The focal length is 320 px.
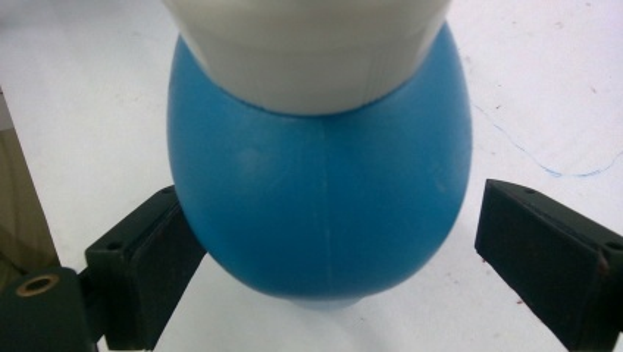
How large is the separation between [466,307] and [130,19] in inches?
13.66

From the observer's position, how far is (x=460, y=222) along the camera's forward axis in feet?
0.67

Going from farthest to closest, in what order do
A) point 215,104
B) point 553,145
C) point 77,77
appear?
point 77,77
point 553,145
point 215,104

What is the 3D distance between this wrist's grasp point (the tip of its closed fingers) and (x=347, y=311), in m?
0.11

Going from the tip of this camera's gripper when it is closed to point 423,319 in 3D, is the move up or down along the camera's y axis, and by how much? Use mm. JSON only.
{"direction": "down", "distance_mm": 77}

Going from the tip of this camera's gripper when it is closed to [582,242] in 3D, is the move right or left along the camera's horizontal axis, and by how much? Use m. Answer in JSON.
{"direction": "right", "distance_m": 0.045}

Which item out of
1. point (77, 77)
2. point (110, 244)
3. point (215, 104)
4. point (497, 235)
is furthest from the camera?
point (77, 77)

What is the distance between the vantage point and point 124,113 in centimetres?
24.6

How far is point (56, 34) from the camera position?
28.0cm

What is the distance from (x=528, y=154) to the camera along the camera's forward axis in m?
0.22

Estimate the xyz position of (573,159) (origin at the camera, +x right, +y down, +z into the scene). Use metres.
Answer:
(0.181, -0.011, 0.218)

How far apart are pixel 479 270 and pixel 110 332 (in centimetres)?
19.5

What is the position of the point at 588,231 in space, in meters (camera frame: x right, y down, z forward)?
(0.058, 0.012, 0.066)

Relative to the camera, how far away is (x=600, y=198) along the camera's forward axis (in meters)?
0.21

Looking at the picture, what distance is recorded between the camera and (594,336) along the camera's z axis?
62 mm

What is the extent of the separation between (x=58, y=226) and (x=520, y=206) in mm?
262

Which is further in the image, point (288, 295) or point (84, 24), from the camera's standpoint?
point (84, 24)

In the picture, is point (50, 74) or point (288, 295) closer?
point (288, 295)

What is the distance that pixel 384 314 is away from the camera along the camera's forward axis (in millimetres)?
186

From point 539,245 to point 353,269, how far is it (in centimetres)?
5.6

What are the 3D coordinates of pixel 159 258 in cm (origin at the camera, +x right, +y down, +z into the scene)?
(-3.3, 1.8, 6.9)

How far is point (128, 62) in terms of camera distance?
26.5cm

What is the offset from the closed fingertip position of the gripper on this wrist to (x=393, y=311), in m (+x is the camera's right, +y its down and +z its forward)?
(0.039, 0.073, 0.074)

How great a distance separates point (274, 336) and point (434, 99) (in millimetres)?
180

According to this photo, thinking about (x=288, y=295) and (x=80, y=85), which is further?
(x=80, y=85)

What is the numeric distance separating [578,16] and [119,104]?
38.0 centimetres

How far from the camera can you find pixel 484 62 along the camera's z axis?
0.25 metres
